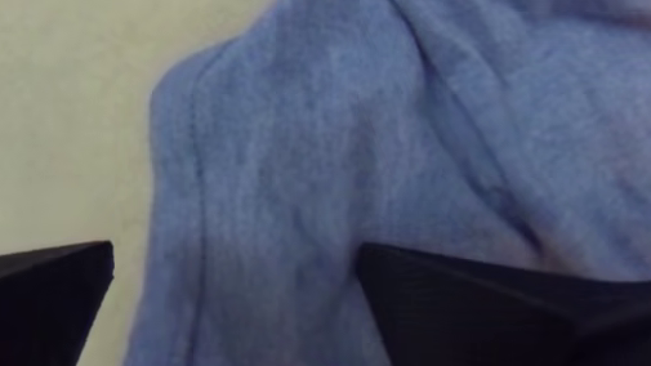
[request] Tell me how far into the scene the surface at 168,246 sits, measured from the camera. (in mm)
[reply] approximately 129 millimetres
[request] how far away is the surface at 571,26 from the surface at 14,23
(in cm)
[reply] approximately 22 centimetres
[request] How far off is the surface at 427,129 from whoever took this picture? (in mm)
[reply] approximately 122 millimetres
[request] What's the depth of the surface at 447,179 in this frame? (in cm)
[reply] approximately 12 centimetres
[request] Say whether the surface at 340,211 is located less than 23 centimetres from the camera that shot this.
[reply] yes
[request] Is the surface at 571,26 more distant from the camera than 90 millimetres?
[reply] yes
